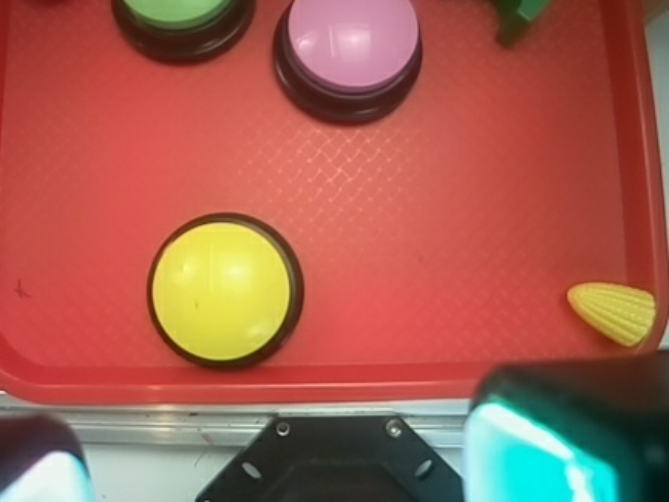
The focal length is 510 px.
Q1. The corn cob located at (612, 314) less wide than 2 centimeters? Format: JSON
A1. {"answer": false}

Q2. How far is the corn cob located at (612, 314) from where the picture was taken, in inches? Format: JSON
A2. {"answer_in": 11.0}

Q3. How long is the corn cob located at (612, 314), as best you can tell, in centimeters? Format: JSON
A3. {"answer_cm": 4.9}

